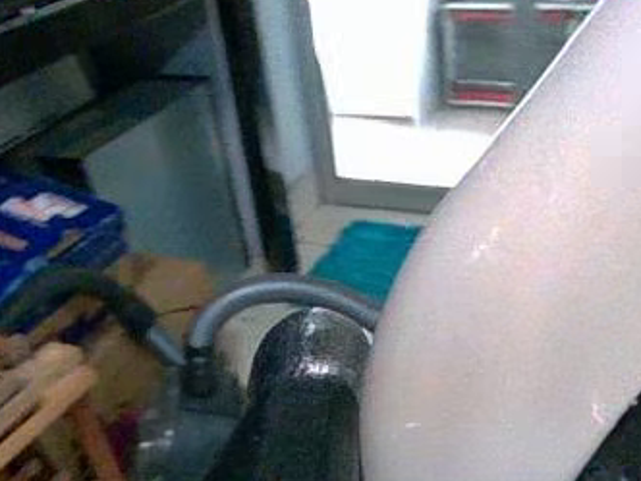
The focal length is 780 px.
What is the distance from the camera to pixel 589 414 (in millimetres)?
60

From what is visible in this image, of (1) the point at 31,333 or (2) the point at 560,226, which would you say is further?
(1) the point at 31,333

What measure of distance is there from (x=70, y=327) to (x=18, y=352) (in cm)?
23.7

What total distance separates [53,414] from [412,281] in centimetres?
68.4

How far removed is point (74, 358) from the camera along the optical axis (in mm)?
729

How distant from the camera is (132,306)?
0.992 m

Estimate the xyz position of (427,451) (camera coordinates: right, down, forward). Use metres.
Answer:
(0.009, 0.017, 0.062)

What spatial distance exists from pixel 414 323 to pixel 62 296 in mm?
918

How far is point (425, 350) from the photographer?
61 mm

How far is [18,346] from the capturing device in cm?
72.6

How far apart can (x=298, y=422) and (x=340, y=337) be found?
16 mm

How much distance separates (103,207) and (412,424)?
0.989 metres

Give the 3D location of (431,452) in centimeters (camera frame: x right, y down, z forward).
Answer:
(0.9, 1.7, 6.2)

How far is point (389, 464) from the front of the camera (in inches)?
2.49

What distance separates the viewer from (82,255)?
3.159 ft

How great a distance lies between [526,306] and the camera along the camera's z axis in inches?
2.28

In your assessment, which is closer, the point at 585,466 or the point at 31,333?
the point at 585,466

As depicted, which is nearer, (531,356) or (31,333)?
(531,356)

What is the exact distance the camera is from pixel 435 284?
0.061 m

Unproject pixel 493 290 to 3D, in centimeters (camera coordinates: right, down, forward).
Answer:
(1.3, 0.4, 5.8)
